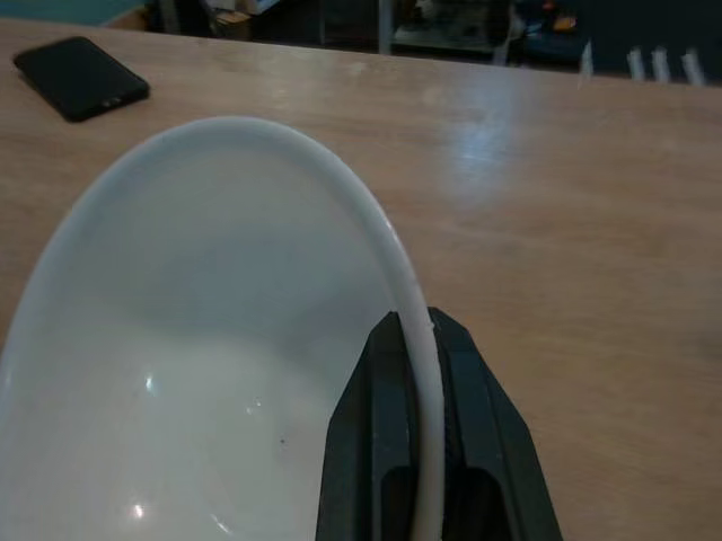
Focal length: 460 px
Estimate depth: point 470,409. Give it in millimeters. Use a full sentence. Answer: The estimated depth of point 470,409 from the camera is 70 millimetres.
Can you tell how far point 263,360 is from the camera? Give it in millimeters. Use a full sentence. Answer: The z-distance from the camera to point 263,360 is 139 millimetres.
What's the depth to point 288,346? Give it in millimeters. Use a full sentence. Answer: Along the camera's viewing axis, point 288,346 is 134 millimetres out.
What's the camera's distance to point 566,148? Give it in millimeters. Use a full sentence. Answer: Point 566,148 has a depth from the camera of 333 millimetres.
